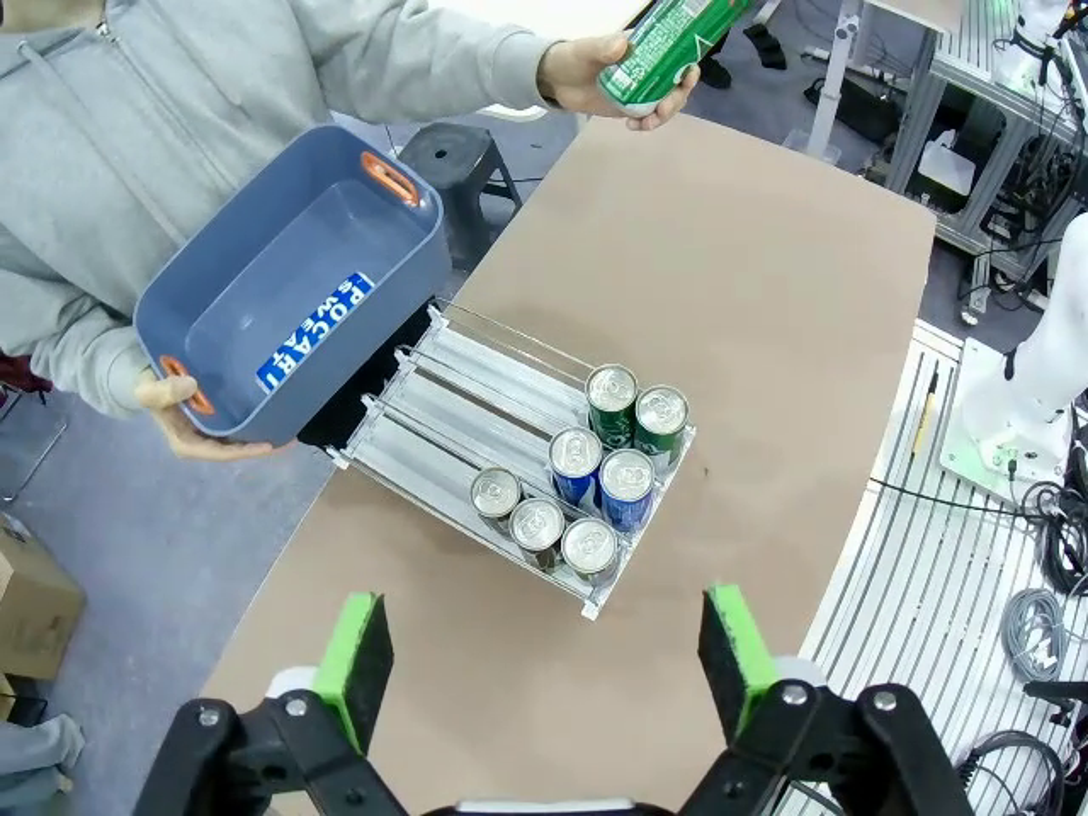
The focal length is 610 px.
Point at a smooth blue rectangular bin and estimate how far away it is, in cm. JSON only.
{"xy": [327, 250], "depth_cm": 66.3}
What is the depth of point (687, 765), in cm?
56.9
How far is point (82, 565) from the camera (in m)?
1.697
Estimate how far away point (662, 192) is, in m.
0.874
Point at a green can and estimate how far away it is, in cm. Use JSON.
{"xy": [677, 33], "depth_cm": 39.1}
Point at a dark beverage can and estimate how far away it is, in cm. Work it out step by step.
Pixel: (575, 451)
Edges: (550, 464), (598, 471)
Span in pixels = √((598 - 550)² + (471 - 464)²) = 49 px
True span ≈ 4.5 cm
Depth = focal length · true span / span in pixels = 610 · 4.5 / 49 = 56.0 cm
